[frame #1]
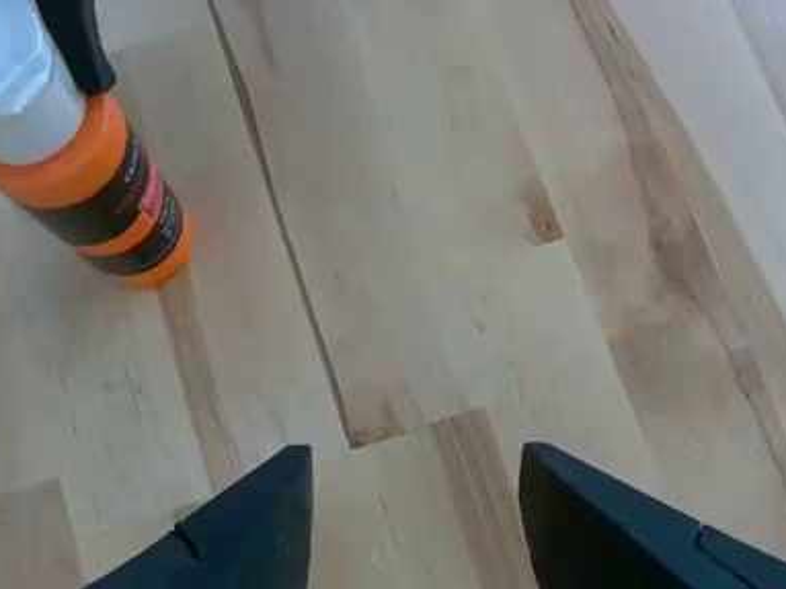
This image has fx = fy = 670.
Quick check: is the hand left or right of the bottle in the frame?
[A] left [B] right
B
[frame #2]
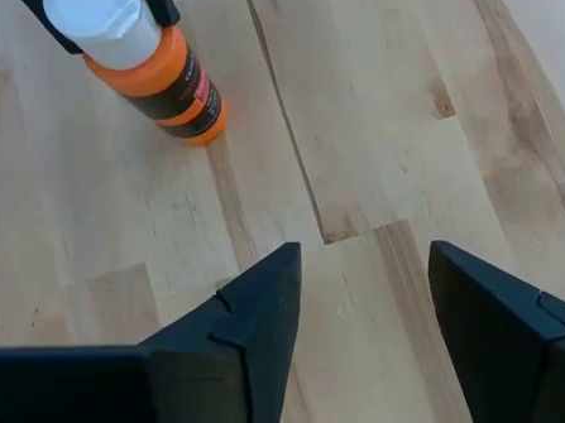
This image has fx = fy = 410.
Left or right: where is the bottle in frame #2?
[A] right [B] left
B
